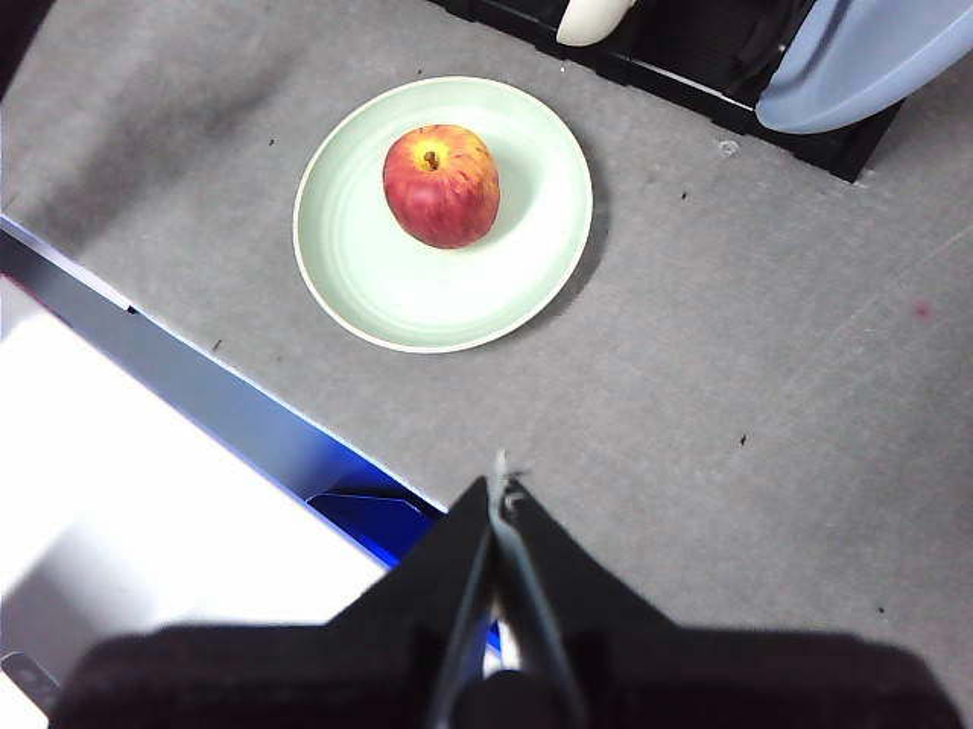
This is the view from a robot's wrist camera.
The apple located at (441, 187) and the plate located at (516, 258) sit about 7.7 cm from each other.
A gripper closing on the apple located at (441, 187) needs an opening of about 7.0 cm.
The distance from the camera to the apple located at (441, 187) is 40.0 cm.
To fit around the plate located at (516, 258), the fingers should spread 19.9 cm.
